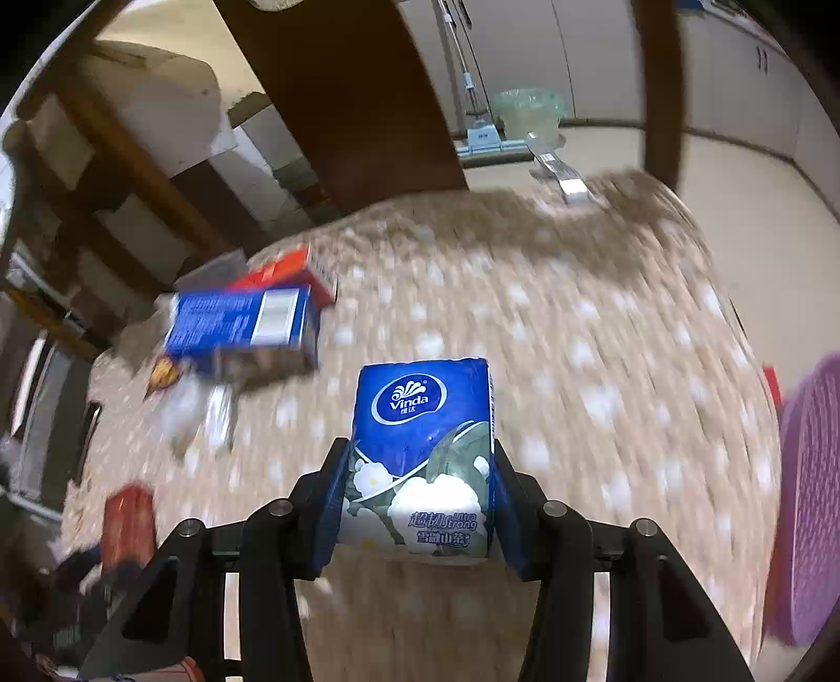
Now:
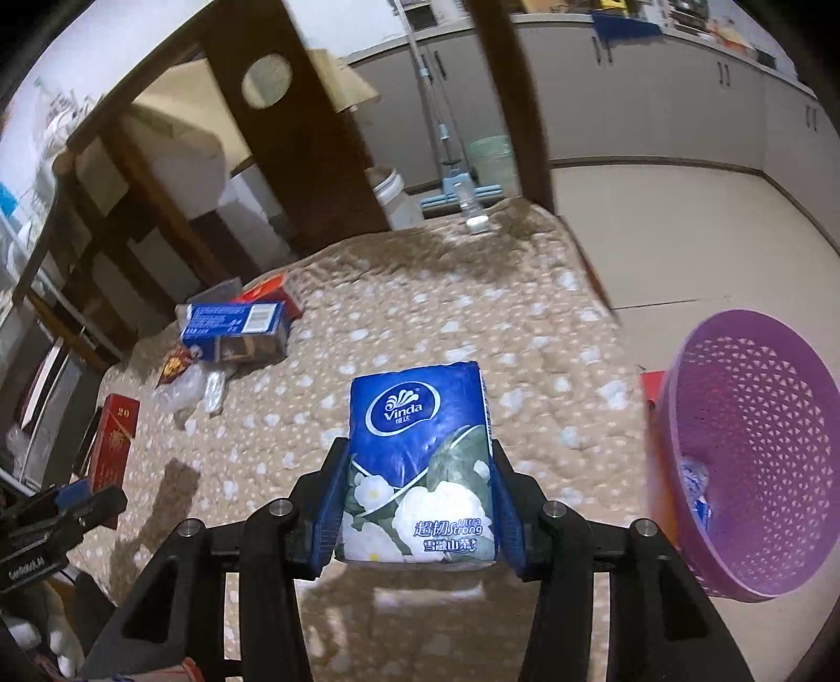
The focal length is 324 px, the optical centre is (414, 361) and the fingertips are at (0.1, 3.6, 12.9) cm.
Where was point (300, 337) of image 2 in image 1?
[336, 338]
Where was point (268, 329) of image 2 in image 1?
[290, 336]
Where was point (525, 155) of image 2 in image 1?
[659, 114]
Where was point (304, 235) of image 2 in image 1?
[332, 188]
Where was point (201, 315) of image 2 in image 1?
[191, 311]
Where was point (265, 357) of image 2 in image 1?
[288, 371]
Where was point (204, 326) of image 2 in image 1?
[195, 329]
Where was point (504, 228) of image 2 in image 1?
[613, 206]
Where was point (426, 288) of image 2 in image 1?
[523, 278]
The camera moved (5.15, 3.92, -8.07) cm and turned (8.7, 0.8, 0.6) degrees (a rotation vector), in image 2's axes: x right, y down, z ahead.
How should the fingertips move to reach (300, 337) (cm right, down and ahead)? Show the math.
Same point in image 1: (336, 338)
Lens distortion: small
Corrected for the turn = (336, 338) rotated by (-8.7, -0.8, -0.6) degrees = (331, 388)
Shift in y = 388 - 337 = 51 px
Pixels from centre = 388 - 361 = 27 px
Depth = (focal length * move down - pixels from centre * move ahead) / shift = (324 * 3.92 - 27 * (-8.07)) / 51 = (1270.08 - (-217.89)) / 51 = 1487.97 / 51 = 29.2 cm
Right of the camera ≈ -10.7 cm
Down from the camera ≈ -2.2 cm
Offset = (right, down, depth) - fingertips = (-10.7, -2.2, 29.2) - (0.1, 3.6, 12.9) = (-10.8, -5.8, 16.3) cm
Between the fingers? no
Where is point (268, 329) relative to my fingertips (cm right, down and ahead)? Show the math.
Same point in image 1: (290, 336)
Lens distortion: small
Corrected for the turn = (290, 336) rotated by (-8.7, -0.8, -0.6) degrees = (285, 387)
Shift in y = 387 - 329 = 58 px
Pixels from centre = 387 - 361 = 26 px
Depth = (focal length * move down - pixels from centre * move ahead) / shift = (324 * 3.92 - 26 * (-8.07)) / 58 = (1270.08 - (-209.82)) / 58 = 1479.9 / 58 = 25.5 cm
Right of the camera ≈ -12.5 cm
Down from the camera ≈ -2.7 cm
Offset = (right, down, depth) - fingertips = (-12.5, -2.7, 25.5) - (0.1, 3.6, 12.9) = (-12.6, -6.3, 12.6) cm
Between the fingers? no
